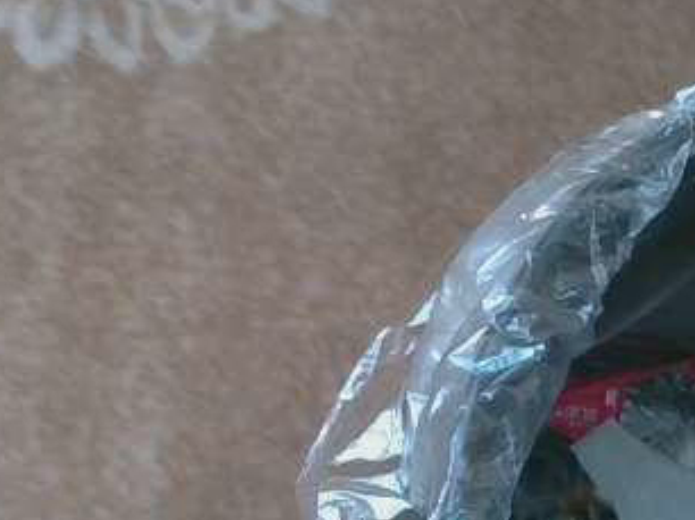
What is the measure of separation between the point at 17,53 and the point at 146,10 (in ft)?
0.29

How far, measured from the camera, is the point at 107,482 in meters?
0.46

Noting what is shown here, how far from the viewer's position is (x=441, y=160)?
1.935ft

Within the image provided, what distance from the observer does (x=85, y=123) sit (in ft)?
1.81

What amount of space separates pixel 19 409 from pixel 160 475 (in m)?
0.08

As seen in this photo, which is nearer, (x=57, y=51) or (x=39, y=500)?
(x=39, y=500)

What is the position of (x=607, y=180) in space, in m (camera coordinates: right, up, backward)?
(0.050, 0.015, -0.172)

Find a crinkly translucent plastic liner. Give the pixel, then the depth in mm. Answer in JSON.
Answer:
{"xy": [550, 321], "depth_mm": 169}

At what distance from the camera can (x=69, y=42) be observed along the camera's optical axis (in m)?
0.57

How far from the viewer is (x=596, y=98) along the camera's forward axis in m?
0.64

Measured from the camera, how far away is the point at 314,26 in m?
0.62

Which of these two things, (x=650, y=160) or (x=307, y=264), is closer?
(x=650, y=160)

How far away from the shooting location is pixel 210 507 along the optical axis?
1.522 ft

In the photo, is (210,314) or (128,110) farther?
(128,110)

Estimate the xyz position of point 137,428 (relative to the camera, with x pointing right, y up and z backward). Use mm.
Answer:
(-112, -90, -476)

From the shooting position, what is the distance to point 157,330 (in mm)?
502

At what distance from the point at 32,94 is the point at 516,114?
0.31 meters
